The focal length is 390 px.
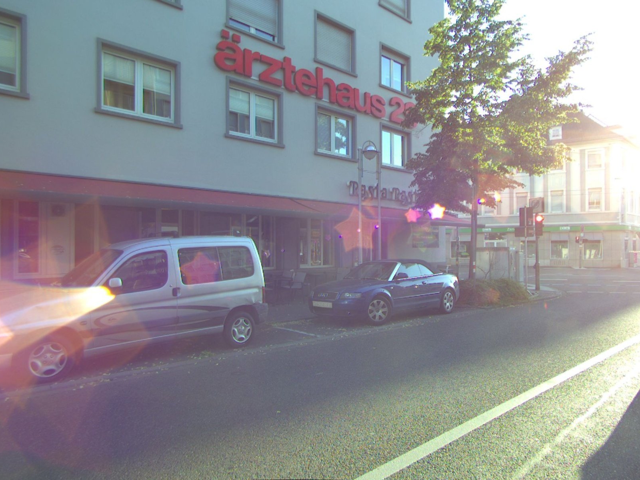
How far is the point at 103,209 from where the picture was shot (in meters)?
8.99

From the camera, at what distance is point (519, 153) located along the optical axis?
11.6 meters

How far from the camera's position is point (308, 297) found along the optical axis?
8.73 metres

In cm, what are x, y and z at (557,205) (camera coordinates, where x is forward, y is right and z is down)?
(3905, 2273, -319)

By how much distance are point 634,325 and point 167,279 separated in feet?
28.7

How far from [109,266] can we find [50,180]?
157 inches

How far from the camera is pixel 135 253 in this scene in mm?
5335

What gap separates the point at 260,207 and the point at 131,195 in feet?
10.0

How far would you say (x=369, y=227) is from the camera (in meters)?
19.0

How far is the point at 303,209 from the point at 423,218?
5.46 meters

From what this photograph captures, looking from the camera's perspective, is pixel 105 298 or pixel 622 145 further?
pixel 622 145

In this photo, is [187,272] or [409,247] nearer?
[187,272]

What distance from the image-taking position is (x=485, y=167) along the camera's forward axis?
42.5 feet

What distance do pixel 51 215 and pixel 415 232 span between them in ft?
44.1

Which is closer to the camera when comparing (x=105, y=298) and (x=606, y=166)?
(x=105, y=298)

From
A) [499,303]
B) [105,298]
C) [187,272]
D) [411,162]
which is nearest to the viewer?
[105,298]

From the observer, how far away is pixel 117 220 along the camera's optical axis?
9.24 metres

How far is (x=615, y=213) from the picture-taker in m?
36.9

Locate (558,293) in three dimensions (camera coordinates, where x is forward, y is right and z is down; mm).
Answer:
(14108, 8236, 1795)

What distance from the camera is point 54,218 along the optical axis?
8574mm

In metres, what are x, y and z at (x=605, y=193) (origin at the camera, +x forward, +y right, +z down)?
(37.27, 25.89, -4.07)

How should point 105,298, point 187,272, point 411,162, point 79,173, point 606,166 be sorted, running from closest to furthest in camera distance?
point 105,298
point 187,272
point 79,173
point 411,162
point 606,166

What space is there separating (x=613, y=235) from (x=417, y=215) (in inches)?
1260
